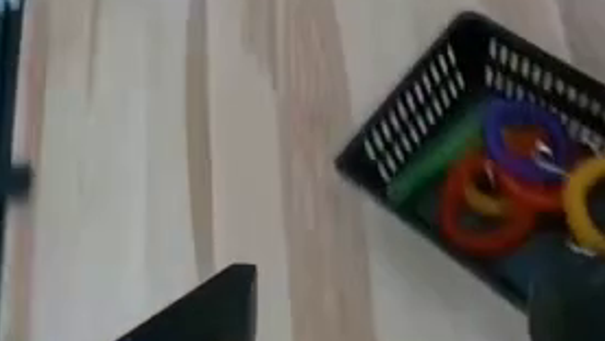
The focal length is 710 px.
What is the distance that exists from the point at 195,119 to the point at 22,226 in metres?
0.13

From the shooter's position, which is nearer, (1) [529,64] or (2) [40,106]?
(1) [529,64]

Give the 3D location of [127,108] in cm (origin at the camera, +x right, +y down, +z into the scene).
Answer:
(-11.5, -4.1, 47.3)

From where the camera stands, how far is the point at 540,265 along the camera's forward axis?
0.37 meters

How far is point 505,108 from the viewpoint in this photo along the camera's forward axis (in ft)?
1.18

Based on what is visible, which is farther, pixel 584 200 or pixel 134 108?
pixel 134 108

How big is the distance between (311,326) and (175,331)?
317 mm

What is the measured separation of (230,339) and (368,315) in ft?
1.00

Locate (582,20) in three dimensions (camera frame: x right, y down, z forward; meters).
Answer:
(0.165, -0.088, 0.412)

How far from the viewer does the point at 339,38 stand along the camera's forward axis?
1.480 feet

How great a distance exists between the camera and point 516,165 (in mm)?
350

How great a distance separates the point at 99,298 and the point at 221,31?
188 millimetres

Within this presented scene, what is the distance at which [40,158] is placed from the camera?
1.562 feet

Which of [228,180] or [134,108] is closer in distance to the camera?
[228,180]

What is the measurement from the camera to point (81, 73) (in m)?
0.49

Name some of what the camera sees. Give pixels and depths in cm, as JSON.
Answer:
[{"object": "basket", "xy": [534, 191], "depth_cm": 35.2}]

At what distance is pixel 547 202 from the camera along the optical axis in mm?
352

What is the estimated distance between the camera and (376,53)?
44.0 cm
